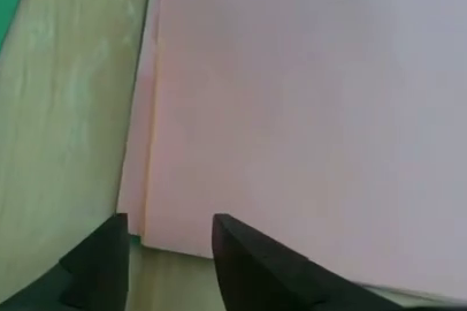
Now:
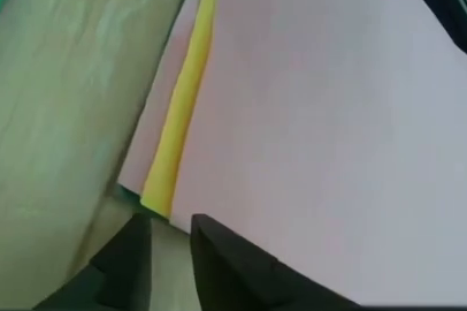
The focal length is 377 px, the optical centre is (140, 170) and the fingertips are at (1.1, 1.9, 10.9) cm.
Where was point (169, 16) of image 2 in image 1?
[133, 59]
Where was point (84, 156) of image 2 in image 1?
[81, 215]
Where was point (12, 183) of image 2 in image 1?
[16, 261]
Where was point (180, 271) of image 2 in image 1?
[208, 297]
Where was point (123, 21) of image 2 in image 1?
[89, 79]
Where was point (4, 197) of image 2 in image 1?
[13, 273]
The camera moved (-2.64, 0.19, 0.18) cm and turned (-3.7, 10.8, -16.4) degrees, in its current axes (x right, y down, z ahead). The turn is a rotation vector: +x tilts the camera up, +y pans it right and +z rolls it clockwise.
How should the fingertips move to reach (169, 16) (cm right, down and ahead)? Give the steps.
In image 1: (133, 59)
Lens distortion: small
With the camera's turn undone = (133, 59) rotated by (3.7, -10.8, 16.4) degrees = (98, 23)
Disparity in x = 98 - 169 = -71 px
Pixels from centre = 98 - 140 = -42 px
Depth = (focal length * move right - pixels from centre * move ahead) / disparity = (377 * (-2.64) - (-42) * 0.18) / (-71) = (-995.28 - (-7.56)) / (-71) = -987.72 / (-71) = 13.9 cm
Right of the camera = (x - centre x) * depth / focal length = (169 - 140) * 13.9 / 377 = 1.1 cm
Down from the camera = (y - centre y) * depth / focal length = (16 - 170) * 13.9 / 377 = -5.7 cm
From the fingertips = (right, down, depth) - fingertips = (1.1, -5.7, 13.9) - (1.1, 1.9, 10.9) = (0.0, -7.6, 3.0) cm
Between the fingers? no
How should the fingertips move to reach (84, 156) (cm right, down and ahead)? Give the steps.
In image 1: (81, 215)
Lens distortion: small
With the camera's turn undone = (81, 215) rotated by (3.7, -10.8, 16.4) degrees = (-1, 163)
Disparity in x = -1 - 84 = -85 px
Pixels from centre = -1 - 140 = -141 px
Depth = (focal length * move right - pixels from centre * move ahead) / disparity = (377 * (-2.64) - (-141) * 0.18) / (-85) = (-995.28 - (-25.38)) / (-85) = -969.9 / (-85) = 11.4 cm
Right of the camera = (x - centre x) * depth / focal length = (84 - 140) * 11.4 / 377 = -1.7 cm
Down from the camera = (y - centre y) * depth / focal length = (156 - 170) * 11.4 / 377 = -0.4 cm
From the fingertips = (right, down, depth) - fingertips = (-1.7, -0.4, 11.4) - (1.1, 1.9, 10.9) = (-2.8, -2.3, 0.5) cm
Between the fingers? no
